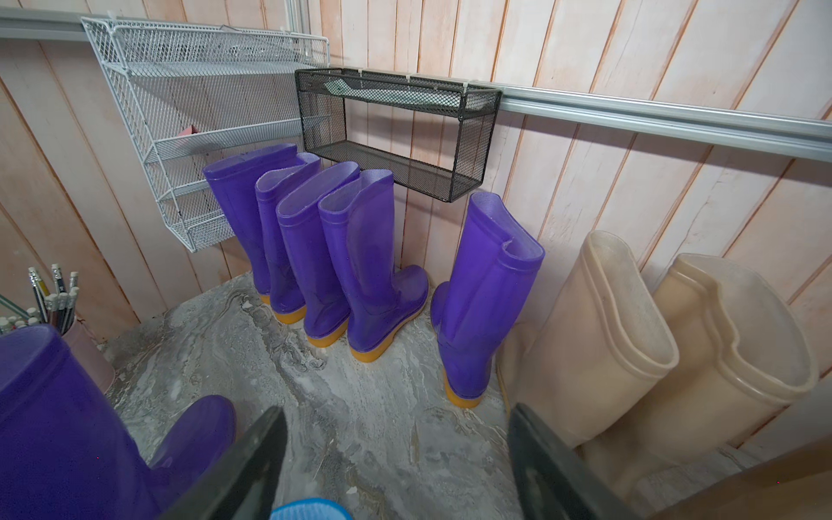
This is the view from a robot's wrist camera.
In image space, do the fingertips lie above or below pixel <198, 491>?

above

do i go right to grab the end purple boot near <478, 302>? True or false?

true

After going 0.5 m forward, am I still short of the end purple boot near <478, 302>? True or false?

false

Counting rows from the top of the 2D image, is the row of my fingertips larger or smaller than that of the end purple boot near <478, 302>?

larger

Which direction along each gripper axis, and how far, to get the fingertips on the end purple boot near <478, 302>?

right: 0.088 m, then down: 0.104 m, then forward: 0.214 m

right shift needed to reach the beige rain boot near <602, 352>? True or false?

true

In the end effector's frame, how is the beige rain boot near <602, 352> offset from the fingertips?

right: 0.166 m, then down: 0.085 m, then forward: 0.120 m

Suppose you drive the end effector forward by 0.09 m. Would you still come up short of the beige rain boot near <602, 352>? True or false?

true

